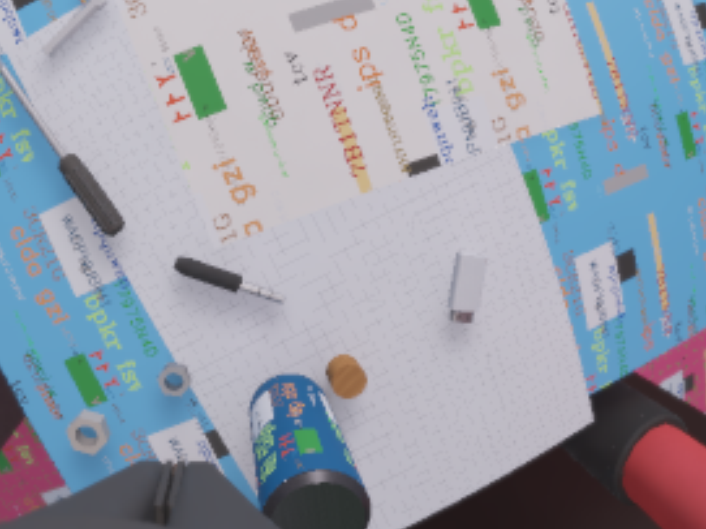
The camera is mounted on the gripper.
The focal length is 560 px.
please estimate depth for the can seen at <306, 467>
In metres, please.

0.243 m

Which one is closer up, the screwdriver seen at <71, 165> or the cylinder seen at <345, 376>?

the screwdriver

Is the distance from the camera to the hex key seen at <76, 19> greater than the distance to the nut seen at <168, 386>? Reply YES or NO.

NO

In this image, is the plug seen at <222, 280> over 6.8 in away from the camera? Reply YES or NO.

YES

